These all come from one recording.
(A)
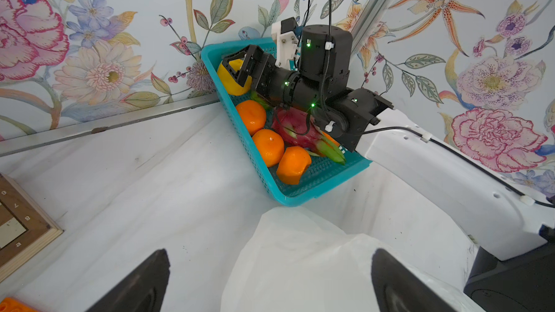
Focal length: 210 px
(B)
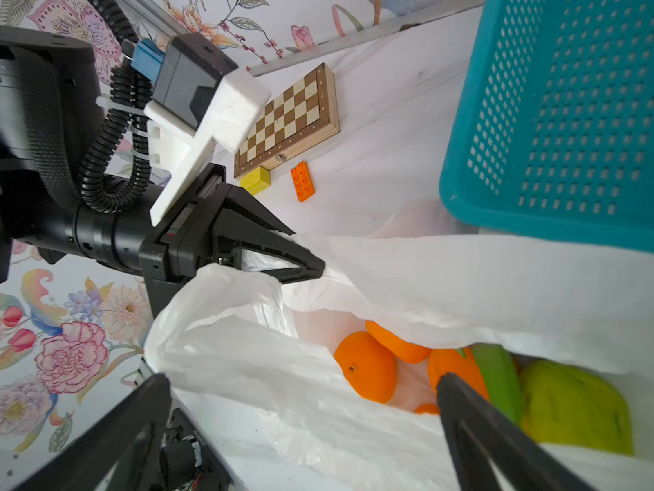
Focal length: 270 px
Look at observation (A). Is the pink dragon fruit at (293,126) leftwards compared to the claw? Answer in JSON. {"answer": false}
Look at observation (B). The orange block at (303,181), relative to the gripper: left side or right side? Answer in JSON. {"answer": "right"}
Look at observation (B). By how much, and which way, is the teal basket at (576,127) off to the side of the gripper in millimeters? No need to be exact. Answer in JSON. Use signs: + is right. {"right_mm": 271}
